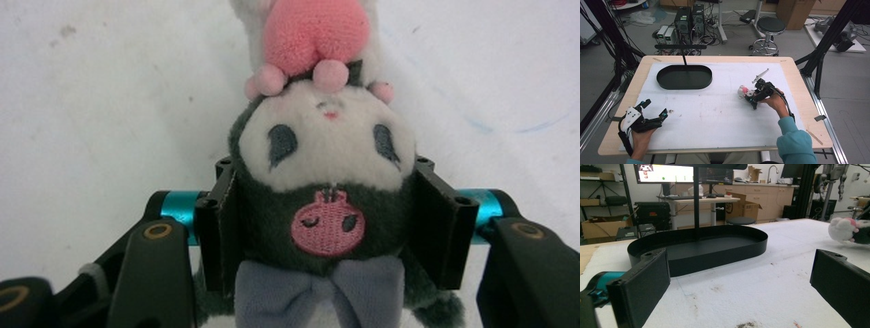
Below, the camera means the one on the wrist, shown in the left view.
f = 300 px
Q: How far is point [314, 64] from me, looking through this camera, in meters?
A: 0.068 meters
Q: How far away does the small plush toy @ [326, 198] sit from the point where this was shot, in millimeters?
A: 62 millimeters
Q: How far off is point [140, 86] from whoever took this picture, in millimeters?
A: 155 millimeters
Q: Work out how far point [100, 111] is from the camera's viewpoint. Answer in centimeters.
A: 15.4 centimeters
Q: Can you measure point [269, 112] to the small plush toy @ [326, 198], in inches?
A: 0.9 inches
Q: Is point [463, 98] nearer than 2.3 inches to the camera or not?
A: no
